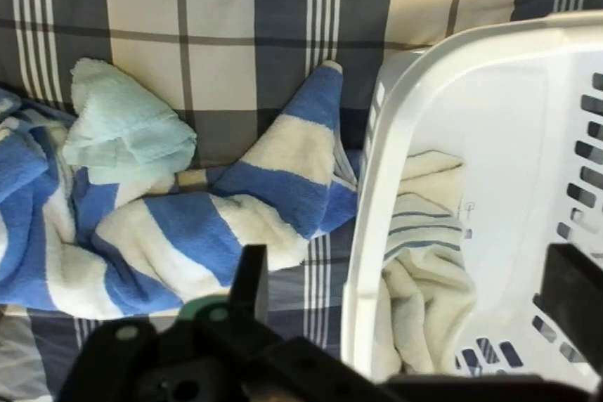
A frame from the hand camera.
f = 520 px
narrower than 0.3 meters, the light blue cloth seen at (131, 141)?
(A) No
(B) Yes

B

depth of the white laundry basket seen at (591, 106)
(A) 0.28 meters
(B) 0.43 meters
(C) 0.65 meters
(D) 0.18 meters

C

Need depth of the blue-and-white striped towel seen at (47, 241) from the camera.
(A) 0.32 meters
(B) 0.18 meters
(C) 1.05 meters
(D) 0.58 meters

D

